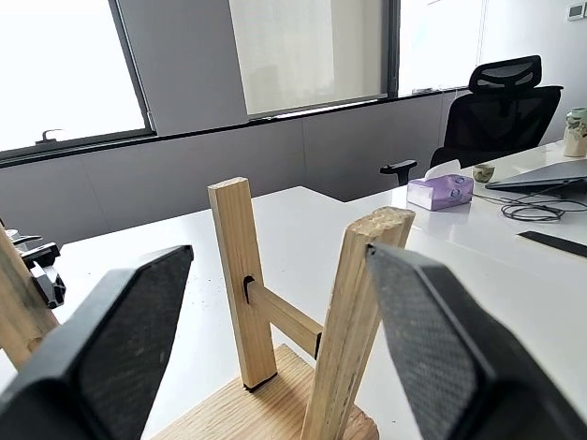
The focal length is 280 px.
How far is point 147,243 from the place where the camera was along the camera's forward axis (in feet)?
2.39

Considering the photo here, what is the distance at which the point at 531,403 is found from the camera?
0.04 metres

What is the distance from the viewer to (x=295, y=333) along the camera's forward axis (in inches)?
7.08

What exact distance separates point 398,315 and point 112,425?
75 mm

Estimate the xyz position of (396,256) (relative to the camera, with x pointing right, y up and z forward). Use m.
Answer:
(0.030, -0.011, 0.083)

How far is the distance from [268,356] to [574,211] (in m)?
0.73

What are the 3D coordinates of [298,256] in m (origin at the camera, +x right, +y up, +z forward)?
(0.009, -0.075, 0.580)

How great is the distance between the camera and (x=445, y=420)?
0.195ft

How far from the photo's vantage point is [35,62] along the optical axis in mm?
1127

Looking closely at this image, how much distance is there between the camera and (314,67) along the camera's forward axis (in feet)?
5.47

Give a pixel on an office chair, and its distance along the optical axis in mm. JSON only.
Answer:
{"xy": [501, 97], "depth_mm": 1462}

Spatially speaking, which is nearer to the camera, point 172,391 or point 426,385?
point 426,385

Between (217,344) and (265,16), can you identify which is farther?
(265,16)

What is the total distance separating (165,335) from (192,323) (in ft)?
1.25

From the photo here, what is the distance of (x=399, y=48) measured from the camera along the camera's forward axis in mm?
1814

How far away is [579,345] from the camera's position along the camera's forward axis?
1.029 ft

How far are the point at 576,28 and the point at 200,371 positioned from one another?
235.0cm

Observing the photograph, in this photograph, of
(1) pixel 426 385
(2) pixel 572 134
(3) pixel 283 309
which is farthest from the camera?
(2) pixel 572 134
